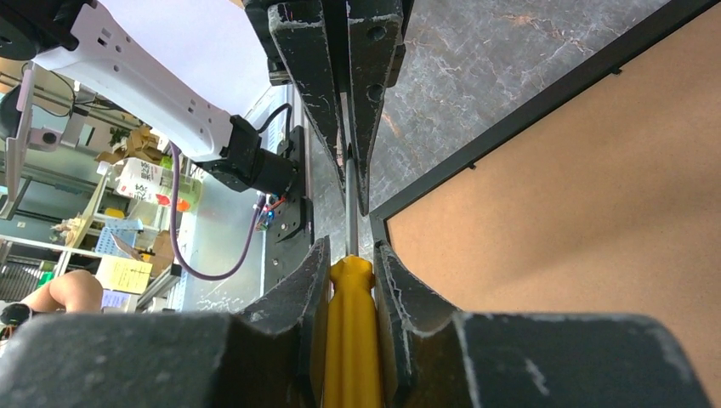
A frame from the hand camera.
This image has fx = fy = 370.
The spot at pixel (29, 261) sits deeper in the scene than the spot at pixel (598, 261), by 309.7 centimetres.
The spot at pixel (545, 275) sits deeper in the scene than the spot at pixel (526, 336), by 20.9 centimetres.
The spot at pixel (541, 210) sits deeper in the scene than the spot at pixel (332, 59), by 9.5 centimetres.
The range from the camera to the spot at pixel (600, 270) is 21.9 centimetres.
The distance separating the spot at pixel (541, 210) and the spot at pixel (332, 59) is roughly 18.2 centimetres.
